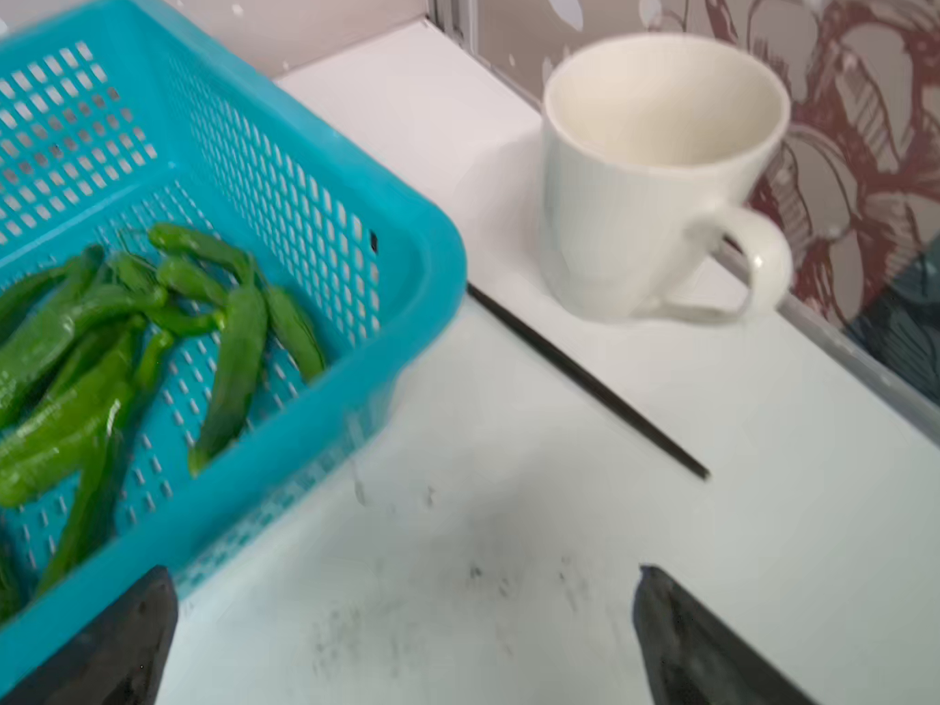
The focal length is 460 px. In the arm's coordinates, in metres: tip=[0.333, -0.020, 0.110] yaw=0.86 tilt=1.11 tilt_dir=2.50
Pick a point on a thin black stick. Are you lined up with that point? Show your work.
Thin black stick: at (582, 380)
Where the gripper would land, going straight down: (441, 640)
Gap right in the picture ≈ 0.072 m
Gap up in the picture ≈ 0.099 m
Picture right, in the arm's axes = (cos(yaw), sin(yaw)) = (cos(0.86), sin(0.86)) = (0.652, 0.758)
Picture up, in the arm's axes = (-sin(yaw), cos(yaw)) = (-0.758, 0.652)
Move = gap right × picture right + gap up × picture up = 0.072 × (0.652, 0.758) + 0.099 × (-0.758, 0.652) = (-0.028, 0.119) m
New position = tip + move = (0.333, -0.020) + (-0.028, 0.119) = (0.305, 0.099) m
Length of the move = √((-0.028)² + 0.119²) = 0.122 m
Lined up (within 0.02 m)? 0.122 ≥ 0.02, so no
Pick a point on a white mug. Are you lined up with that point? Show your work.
White mug: at (654, 185)
Where the gripper would land, going straight down: (441, 640)
Gap right in the picture ≈ 0.082 m
Gap up in the picture ≈ 0.110 m
Picture right, in the arm's axes = (cos(yaw), sin(yaw)) = (cos(0.86), sin(0.86)) = (0.652, 0.758)
Picture up, in the arm's axes = (-sin(yaw), cos(yaw)) = (-0.758, 0.652)
Move = gap right × picture right + gap up × picture up = 0.082 × (0.652, 0.758) + 0.110 × (-0.758, 0.652) = (-0.030, 0.134) m
New position = tip + move = (0.333, -0.020) + (-0.030, 0.134) = (0.303, 0.114) m
Length of the move = √((-0.030)² + 0.134²) = 0.137 m
Lined up (within 0.02 m)? 0.137 ≥ 0.02, so no
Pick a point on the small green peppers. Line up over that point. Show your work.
Small green peppers: at (93, 362)
Where the gripper would land, going straight down: (441, 640)
Gap right in the picture ≈ -0.179 m
Gap up in the picture ≈ 0.115 m
Picture right, in the arm's axes = (cos(yaw), sin(yaw)) = (cos(0.86), sin(0.86)) = (0.652, 0.758)
Picture up, in the arm's axes = (-sin(yaw), cos(yaw)) = (-0.758, 0.652)
Move = gap right × picture right + gap up × picture up = -0.179 × (0.652, 0.758) + 0.115 × (-0.758, 0.652) = (-0.204, -0.061) m
New position = tip + move = (0.333, -0.020) + (-0.204, -0.061) = (0.129, -0.081) m
Length of the move = √((-0.204)² + (-0.061)²) = 0.213 m
Lined up to begin with (within 0.02 m)? 0.213 ≥ 0.02, so no
